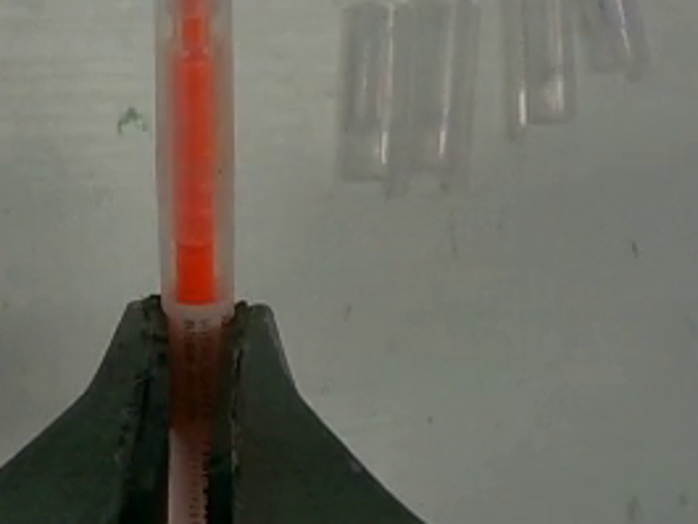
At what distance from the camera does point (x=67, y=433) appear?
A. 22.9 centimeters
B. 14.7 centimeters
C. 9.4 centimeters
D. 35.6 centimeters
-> C. 9.4 centimeters
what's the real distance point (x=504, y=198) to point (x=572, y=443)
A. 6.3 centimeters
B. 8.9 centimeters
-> A. 6.3 centimeters
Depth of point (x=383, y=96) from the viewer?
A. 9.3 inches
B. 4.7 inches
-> A. 9.3 inches
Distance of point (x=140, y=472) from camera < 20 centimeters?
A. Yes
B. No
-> A. Yes
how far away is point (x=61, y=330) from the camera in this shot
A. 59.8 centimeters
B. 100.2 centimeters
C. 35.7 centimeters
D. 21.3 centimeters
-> D. 21.3 centimeters
